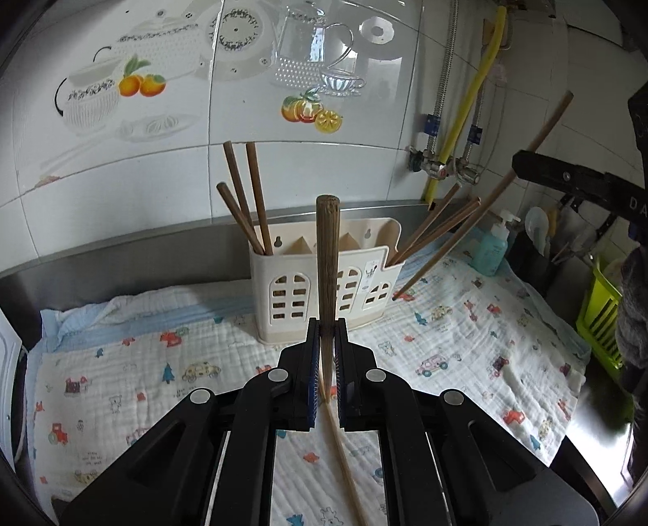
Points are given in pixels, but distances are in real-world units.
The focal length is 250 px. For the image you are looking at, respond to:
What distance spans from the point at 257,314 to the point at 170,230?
0.172 m

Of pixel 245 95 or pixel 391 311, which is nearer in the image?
pixel 245 95

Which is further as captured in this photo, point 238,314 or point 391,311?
point 391,311

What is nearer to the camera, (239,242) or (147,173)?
(147,173)

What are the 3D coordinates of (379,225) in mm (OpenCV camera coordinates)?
(76, -51, 340)

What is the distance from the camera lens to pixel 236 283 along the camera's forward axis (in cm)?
38.2

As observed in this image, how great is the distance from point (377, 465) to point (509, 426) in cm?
20.0

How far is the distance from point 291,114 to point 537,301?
628 mm

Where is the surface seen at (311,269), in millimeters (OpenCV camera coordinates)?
(-13, 6, 257)

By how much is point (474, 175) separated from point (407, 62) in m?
0.279

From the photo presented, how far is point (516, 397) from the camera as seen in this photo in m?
0.255

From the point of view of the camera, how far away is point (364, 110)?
0.354 metres

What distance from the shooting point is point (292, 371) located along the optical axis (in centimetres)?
8.6

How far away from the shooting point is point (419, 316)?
391 millimetres

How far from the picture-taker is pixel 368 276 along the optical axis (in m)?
0.297

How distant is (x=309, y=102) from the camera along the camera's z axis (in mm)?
310

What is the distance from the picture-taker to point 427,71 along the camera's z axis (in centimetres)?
34.6
